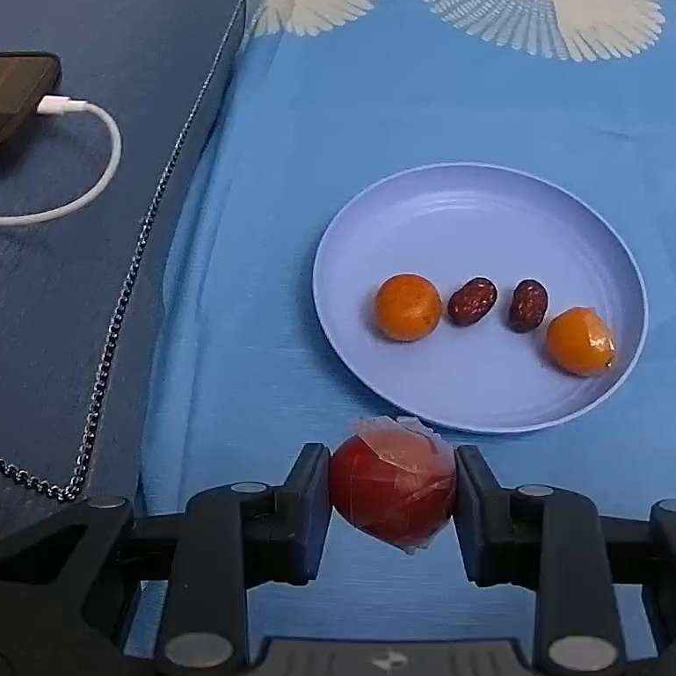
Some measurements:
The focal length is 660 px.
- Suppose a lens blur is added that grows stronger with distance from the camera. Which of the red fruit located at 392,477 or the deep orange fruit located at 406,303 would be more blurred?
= the deep orange fruit
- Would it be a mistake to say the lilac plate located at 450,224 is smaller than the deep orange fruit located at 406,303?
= yes
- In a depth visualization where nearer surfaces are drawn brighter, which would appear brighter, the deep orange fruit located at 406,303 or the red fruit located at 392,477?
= the red fruit
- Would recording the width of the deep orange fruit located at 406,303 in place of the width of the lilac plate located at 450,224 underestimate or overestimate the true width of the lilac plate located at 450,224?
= underestimate
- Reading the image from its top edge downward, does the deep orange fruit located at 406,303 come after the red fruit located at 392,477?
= no
